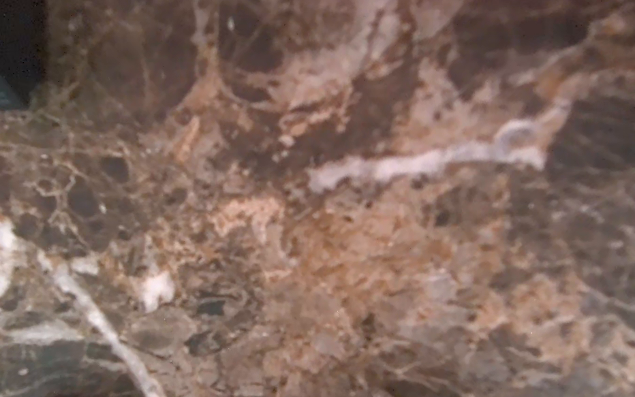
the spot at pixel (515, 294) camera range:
9.2 centimetres.
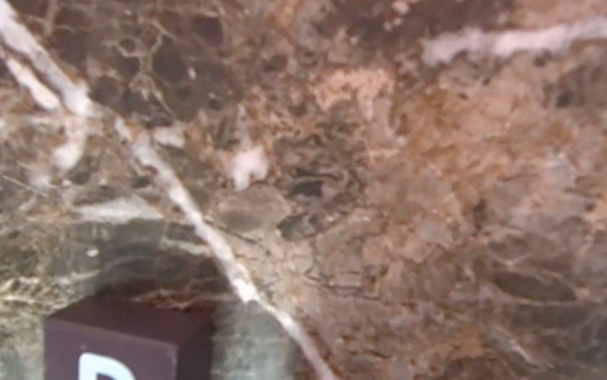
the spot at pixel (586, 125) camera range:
8.6 centimetres.
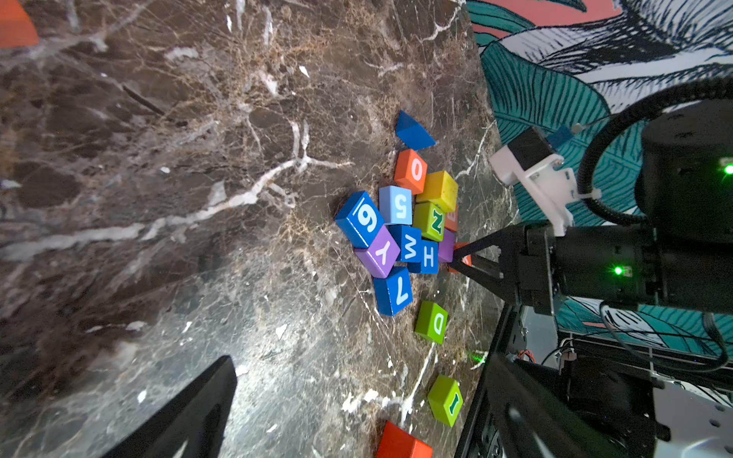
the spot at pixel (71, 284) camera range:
9.9 centimetres.
